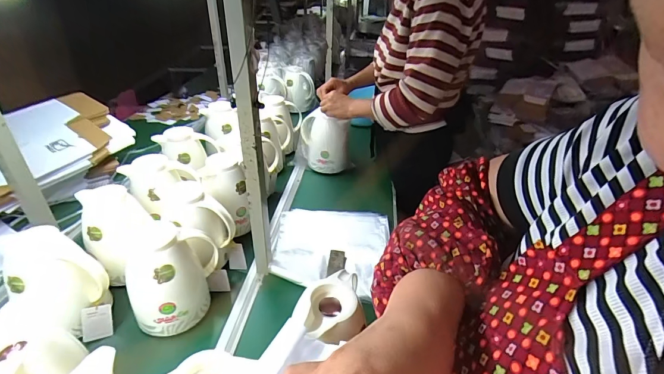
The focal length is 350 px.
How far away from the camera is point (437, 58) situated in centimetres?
109.3

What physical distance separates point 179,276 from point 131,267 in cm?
12.2

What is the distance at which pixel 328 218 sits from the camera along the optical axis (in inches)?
44.37

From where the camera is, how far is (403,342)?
224 mm

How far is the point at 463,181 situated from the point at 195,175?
31.15 inches

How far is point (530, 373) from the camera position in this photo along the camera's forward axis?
21.4 centimetres

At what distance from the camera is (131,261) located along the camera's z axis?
722 mm

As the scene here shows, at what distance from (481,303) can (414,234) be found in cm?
7.6

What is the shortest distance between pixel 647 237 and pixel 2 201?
127.9cm

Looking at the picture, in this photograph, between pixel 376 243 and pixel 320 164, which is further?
pixel 320 164

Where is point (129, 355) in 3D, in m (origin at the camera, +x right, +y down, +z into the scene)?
(-0.422, 0.350, 0.721)

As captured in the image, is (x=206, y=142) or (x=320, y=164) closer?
(x=206, y=142)

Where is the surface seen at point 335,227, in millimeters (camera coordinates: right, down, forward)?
(10, 126, 1084)

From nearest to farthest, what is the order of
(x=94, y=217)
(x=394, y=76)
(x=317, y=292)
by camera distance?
(x=317, y=292) → (x=94, y=217) → (x=394, y=76)

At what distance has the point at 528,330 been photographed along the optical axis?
0.752 ft

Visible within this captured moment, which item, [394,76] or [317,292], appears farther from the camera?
[394,76]

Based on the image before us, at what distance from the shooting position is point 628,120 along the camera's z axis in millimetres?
252

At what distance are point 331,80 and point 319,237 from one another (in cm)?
73.7

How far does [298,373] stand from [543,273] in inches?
7.56

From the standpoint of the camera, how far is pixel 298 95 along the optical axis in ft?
8.384

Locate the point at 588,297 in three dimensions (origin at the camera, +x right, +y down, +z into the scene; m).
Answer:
(0.158, 0.068, 0.214)

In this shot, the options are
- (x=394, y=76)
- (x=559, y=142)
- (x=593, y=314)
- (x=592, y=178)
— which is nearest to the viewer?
(x=593, y=314)

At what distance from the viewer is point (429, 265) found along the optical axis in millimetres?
292
